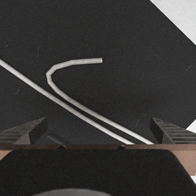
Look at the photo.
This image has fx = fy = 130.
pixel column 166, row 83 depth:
16.2 centimeters
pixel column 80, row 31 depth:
15.3 centimeters
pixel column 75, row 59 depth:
16.1 centimeters
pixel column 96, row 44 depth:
15.5 centimeters
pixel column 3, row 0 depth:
15.0 centimeters
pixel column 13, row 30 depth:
15.7 centimeters
